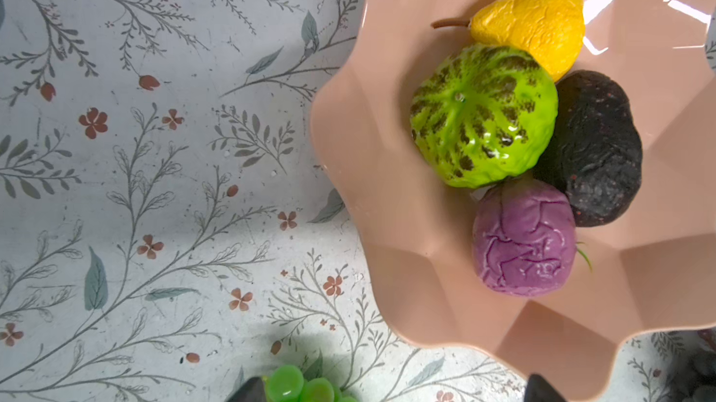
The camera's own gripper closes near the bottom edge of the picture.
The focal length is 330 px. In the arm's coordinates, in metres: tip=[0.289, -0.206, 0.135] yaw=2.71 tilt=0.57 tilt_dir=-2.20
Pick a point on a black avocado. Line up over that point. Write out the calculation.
Black avocado: at (592, 158)
Spot straight below the gripper: (366, 308)
Offset right in the picture ≈ 0.118 m
Offset up in the picture ≈ 0.083 m
Picture right, in the arm's axes = (cos(yaw), sin(yaw)) = (cos(2.71), sin(2.71)) = (-0.908, 0.418)
Picture up, in the arm's axes = (-sin(yaw), cos(yaw)) = (-0.418, -0.908)
Move = offset right × picture right + offset up × picture up = 0.118 × (-0.908, 0.418) + 0.083 × (-0.418, -0.908) = (-0.142, -0.026) m
Goal = tip + move = (0.289, -0.206) + (-0.142, -0.026) = (0.147, -0.232) m
Distance to move = √((-0.142)² + (-0.026)²) = 0.144 m
Lined up to begin with (within 0.02 m)? 0.144 ≥ 0.02, so no
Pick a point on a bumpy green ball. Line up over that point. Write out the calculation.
Bumpy green ball: at (485, 107)
Spot straight below the gripper: (366, 308)
Offset right in the picture ≈ 0.051 m
Offset up in the picture ≈ 0.100 m
Picture right, in the arm's axes = (cos(yaw), sin(yaw)) = (cos(2.71), sin(2.71)) = (-0.908, 0.418)
Picture up, in the arm's axes = (-sin(yaw), cos(yaw)) = (-0.418, -0.908)
Move = offset right × picture right + offset up × picture up = 0.051 × (-0.908, 0.418) + 0.100 × (-0.418, -0.908) = (-0.088, -0.069) m
Goal = tip + move = (0.289, -0.206) + (-0.088, -0.069) = (0.201, -0.275) m
Distance to move = √((-0.088)² + (-0.069)²) = 0.112 m
Lined up to begin with (within 0.02 m)? 0.112 ≥ 0.02, so no
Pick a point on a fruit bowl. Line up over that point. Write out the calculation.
Fruit bowl: at (663, 279)
Spot straight below the gripper: (366, 308)
Offset right in the picture ≈ 0.170 m
Offset up in the picture ≈ 0.020 m
Picture right, in the arm's axes = (cos(yaw), sin(yaw)) = (cos(2.71), sin(2.71)) = (-0.908, 0.418)
Picture up, in the arm's axes = (-sin(yaw), cos(yaw)) = (-0.418, -0.908)
Move = offset right × picture right + offset up × picture up = 0.170 × (-0.908, 0.418) + 0.020 × (-0.418, -0.908) = (-0.163, 0.053) m
Goal = tip + move = (0.289, -0.206) + (-0.163, 0.053) = (0.126, -0.153) m
Distance to move = √((-0.163)² + 0.053²) = 0.171 m
Lined up to begin with (within 0.02 m)? 0.171 ≥ 0.02, so no
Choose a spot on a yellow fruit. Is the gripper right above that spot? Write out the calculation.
Yellow fruit: at (533, 20)
Spot straight below the gripper: (366, 308)
Offset right in the picture ≈ 0.085 m
Offset up in the picture ≈ 0.150 m
Picture right, in the arm's axes = (cos(yaw), sin(yaw)) = (cos(2.71), sin(2.71)) = (-0.908, 0.418)
Picture up, in the arm's axes = (-sin(yaw), cos(yaw)) = (-0.418, -0.908)
Move = offset right × picture right + offset up × picture up = 0.085 × (-0.908, 0.418) + 0.150 × (-0.418, -0.908) = (-0.140, -0.101) m
Goal = tip + move = (0.289, -0.206) + (-0.140, -0.101) = (0.149, -0.307) m
Distance to move = √((-0.140)² + (-0.101)²) = 0.173 m
Lined up (within 0.02 m)? 0.173 ≥ 0.02, so no
